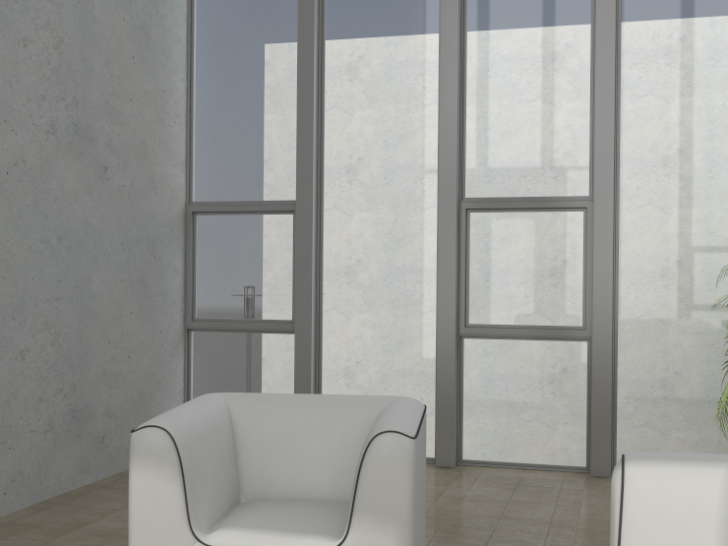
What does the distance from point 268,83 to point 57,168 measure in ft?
5.44

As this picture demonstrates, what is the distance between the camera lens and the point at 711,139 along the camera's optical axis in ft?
16.1

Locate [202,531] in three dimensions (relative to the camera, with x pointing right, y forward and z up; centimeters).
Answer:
(-46, 251, -74)

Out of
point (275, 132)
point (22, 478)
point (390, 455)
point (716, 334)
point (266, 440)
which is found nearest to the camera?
point (390, 455)

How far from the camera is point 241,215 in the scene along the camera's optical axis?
574cm

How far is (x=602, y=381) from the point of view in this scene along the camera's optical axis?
4.95 m

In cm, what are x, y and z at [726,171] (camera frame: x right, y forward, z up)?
(206, 488, 58)

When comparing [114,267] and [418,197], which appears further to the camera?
[418,197]

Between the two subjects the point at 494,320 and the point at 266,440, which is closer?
the point at 266,440

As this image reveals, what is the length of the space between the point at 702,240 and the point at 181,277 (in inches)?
128

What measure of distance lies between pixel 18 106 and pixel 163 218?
4.70ft

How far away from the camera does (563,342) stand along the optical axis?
513 centimetres

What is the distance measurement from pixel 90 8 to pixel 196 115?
118 centimetres

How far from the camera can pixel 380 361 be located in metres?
5.45

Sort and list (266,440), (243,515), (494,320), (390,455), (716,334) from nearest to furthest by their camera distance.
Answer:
(390,455), (243,515), (266,440), (716,334), (494,320)

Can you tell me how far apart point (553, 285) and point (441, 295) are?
0.67 meters

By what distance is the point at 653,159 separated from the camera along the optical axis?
4997mm

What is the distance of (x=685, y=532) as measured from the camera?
6.18 feet

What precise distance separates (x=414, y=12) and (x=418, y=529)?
374 cm

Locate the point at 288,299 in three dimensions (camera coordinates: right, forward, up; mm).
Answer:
(-482, 5637, -171)

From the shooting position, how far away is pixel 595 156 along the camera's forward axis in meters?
4.98

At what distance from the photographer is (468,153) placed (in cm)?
531

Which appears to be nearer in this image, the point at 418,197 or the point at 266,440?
the point at 266,440
